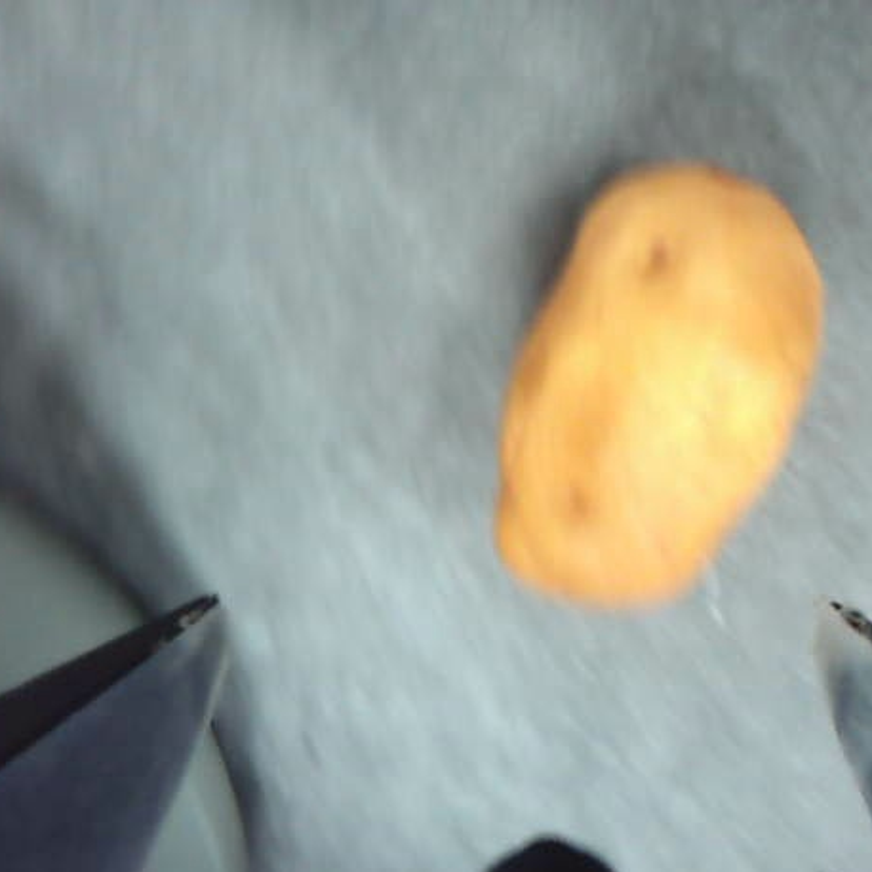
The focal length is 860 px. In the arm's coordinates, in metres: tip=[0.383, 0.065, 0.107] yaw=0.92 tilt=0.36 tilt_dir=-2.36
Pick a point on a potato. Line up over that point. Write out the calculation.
Potato: pixel (665, 366)
Where the gripper would land: (613, 520)
Gap right in the picture ≈ 0.009 m
Gap up in the picture ≈ 0.032 m
Picture right, in the arm's axes = (cos(yaw), sin(yaw)) = (cos(0.92), sin(0.92)) = (0.606, 0.796)
Picture up, in the arm's axes = (-sin(yaw), cos(yaw)) = (-0.796, 0.606)
Move = gap right × picture right + gap up × picture up = 0.009 × (0.606, 0.796) + 0.032 × (-0.796, 0.606) = (-0.020, 0.027) m
Target = tip + move = (0.383, 0.065) + (-0.020, 0.027) = (0.363, 0.092) m
Distance to move = √((-0.020)² + 0.027²) = 0.034 m
Lined up before the move (within 0.02 m)? 0.034 ≥ 0.02, so no
